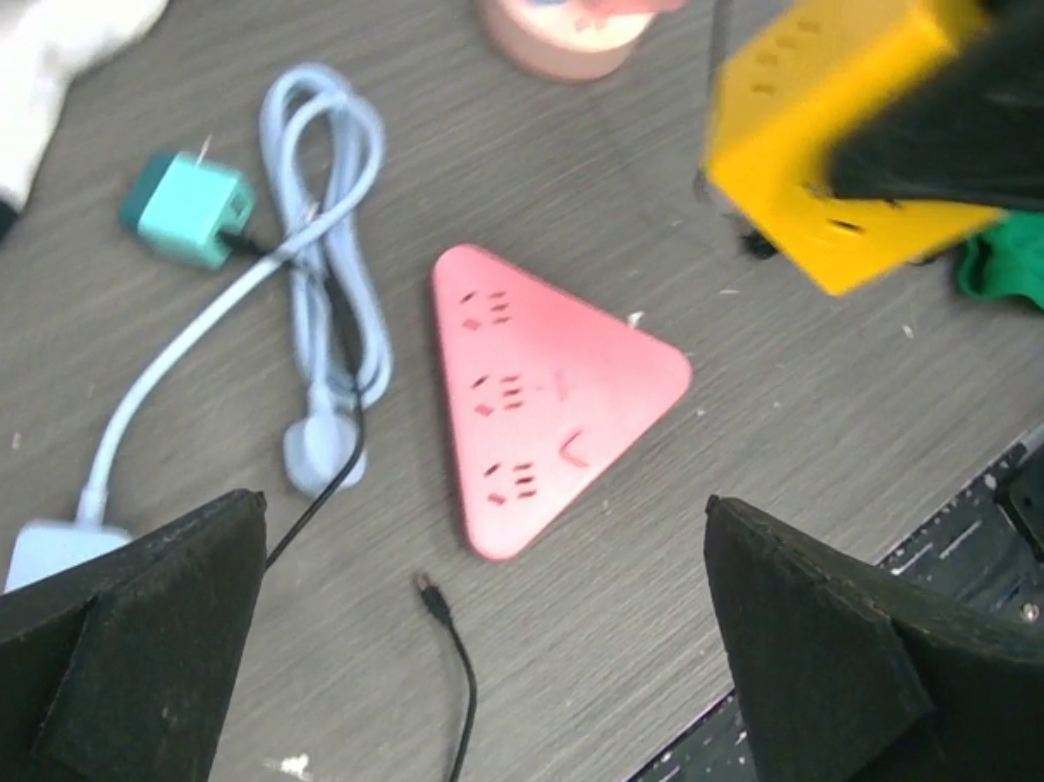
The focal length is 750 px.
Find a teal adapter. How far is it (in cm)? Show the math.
Pixel: (188, 198)
Edge pixels: (136, 181), (240, 233)
Apparent size = sqrt((240 - 136)**2 + (233 - 181)**2) = 116 px
Real size ~ 5.0 cm
Distance = focal length * real size / apparent size = 750 * 5.0 / 116 = 32.3 cm
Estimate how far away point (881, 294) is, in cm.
45.9
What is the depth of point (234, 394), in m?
0.351
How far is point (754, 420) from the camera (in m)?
0.419
